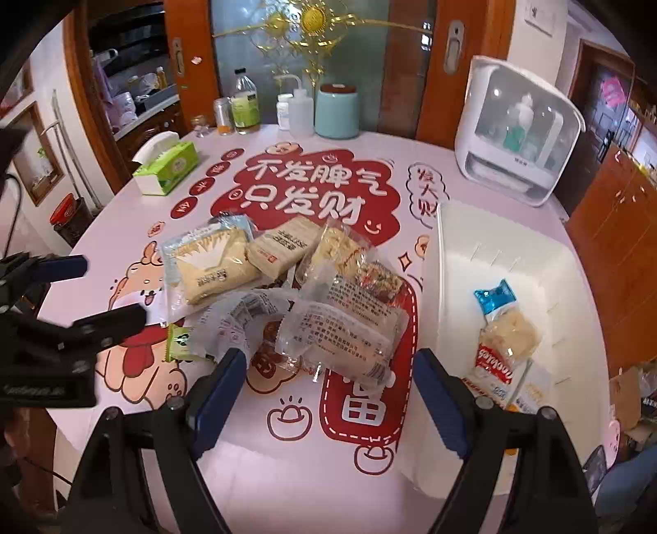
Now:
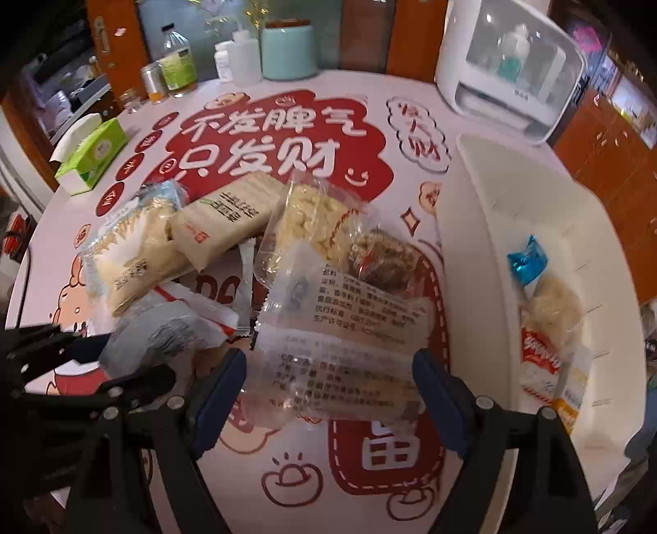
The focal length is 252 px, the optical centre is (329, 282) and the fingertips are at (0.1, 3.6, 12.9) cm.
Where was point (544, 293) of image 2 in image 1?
[500, 320]
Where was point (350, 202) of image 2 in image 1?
[362, 243]
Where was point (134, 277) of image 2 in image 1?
[214, 280]
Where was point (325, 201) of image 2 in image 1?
[346, 240]
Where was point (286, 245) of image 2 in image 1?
[317, 263]
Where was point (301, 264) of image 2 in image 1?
[323, 274]
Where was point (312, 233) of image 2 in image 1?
[334, 258]
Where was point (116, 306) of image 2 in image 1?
[194, 296]
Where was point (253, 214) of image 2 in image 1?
[303, 246]
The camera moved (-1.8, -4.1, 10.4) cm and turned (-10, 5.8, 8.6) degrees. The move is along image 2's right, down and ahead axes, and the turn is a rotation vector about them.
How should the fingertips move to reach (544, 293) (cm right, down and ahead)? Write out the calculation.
Match in image 1: (500, 320)
Lens distortion: too large to triangulate
Depth: about 17.6 cm
Right of the camera: about 20.7 cm
Down from the camera: about 1.1 cm
From the fingertips = (right, down, depth) - fingertips = (20.7, 1.1, 17.6) - (0.1, 3.6, 12.9) = (20.6, -2.5, 4.7) cm
Between the fingers? no
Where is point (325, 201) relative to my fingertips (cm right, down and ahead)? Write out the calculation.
Match in image 1: (346, 240)
Lens distortion: small
Corrected for the turn = (346, 240) rotated by (10, -5.8, -8.6) degrees = (311, 193)
Parallax in x = 311 - 325 = -14 px
Pixels from centre = 311 - 329 = -18 px
Depth = (focal length * move right - pixels from centre * move ahead) / parallax = (252 * (-1.8) - (-18) * 10.4) / (-14) = (-453.6 - (-187.2)) / (-14) = -266.4 / (-14) = 19.0 cm
Right of the camera: about -0.3 cm
Down from the camera: about -6.4 cm
From the fingertips = (right, down, depth) - fingertips = (-0.3, -6.4, 19.0) - (0.1, 3.6, 12.9) = (-0.4, -10.0, 6.1) cm
Between the fingers? no
